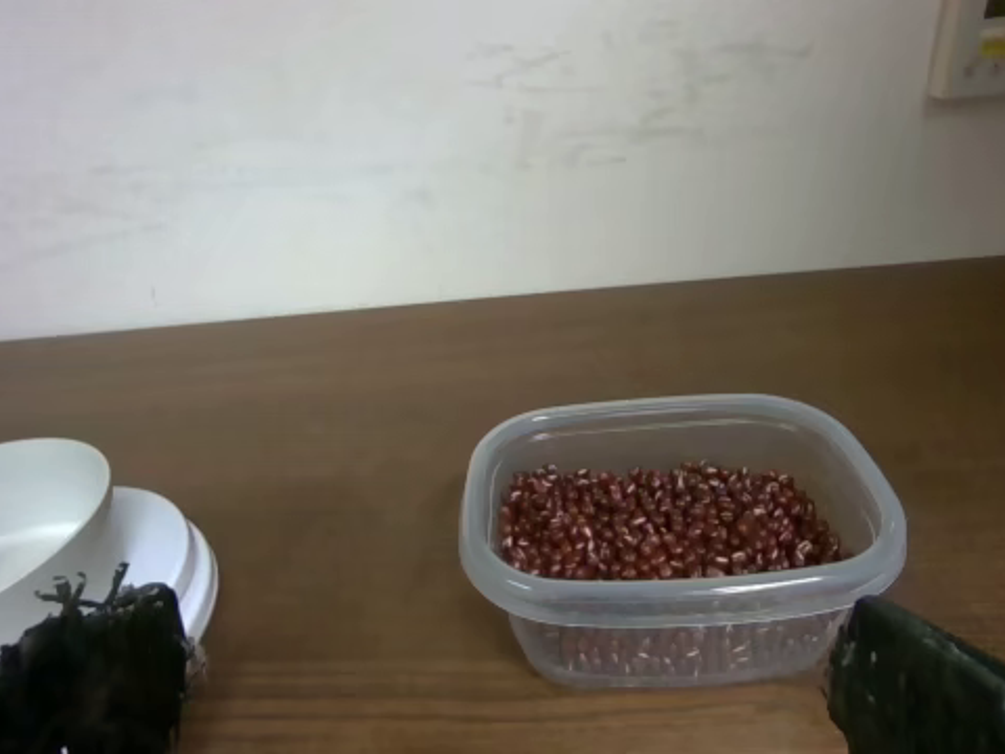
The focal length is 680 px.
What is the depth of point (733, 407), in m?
0.308
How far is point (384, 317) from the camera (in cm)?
61.3
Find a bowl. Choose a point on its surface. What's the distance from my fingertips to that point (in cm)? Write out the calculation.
Where the fingertips would meet: pixel (518, 626), depth ≈ 9.5 cm
Bowl: pixel (689, 631), depth ≈ 23.5 cm
Forward = object depth − fingertip depth = 23.5 − 9.5 = 14.0 cm
Right of the fingertips ≈ 5.9 cm
Down from the fingertips ≈ 5.3 cm
Total distance = √(forward² + right² + down²) = √(14.0² + 5.9² + 5.3²) = 16.1 cm
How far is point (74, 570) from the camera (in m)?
0.257
